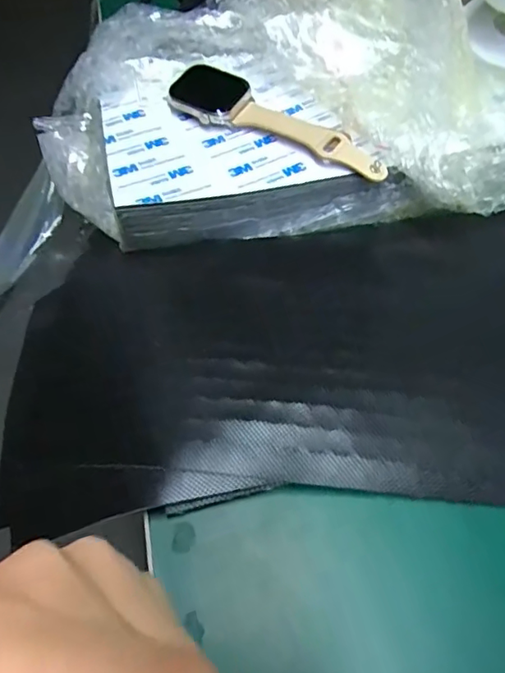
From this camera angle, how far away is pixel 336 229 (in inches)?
11.56

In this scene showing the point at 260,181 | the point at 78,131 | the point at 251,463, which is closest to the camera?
the point at 251,463

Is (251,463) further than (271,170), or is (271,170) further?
(271,170)

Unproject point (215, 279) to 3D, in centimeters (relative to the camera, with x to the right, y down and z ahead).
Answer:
(-2.1, -3.3, 30.4)

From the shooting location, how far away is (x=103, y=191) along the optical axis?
298 millimetres

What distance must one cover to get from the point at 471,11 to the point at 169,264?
0.257 m

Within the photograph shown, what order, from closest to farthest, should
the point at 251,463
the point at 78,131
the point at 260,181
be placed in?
1. the point at 251,463
2. the point at 260,181
3. the point at 78,131

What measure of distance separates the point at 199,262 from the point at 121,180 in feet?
0.195

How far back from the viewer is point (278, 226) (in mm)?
289

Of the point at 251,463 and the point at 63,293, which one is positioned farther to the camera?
the point at 63,293

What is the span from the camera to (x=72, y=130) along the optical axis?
0.312m

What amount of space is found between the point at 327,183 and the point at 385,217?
0.146 feet

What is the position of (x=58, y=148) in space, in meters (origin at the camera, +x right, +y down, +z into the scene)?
(-0.112, -0.109, 0.308)

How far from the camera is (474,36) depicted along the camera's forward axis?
0.311 m

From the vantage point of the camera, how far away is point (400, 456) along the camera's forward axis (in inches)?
8.58

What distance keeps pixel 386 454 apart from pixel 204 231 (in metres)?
0.146

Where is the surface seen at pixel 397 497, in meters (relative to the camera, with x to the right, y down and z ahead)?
(0.058, 0.064, 0.219)

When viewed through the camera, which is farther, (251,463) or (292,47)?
(292,47)

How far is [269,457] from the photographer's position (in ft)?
0.717

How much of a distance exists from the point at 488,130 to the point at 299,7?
0.124 meters

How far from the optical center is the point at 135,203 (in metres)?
0.259

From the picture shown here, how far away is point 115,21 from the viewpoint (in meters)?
0.311

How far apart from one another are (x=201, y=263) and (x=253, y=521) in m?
0.140
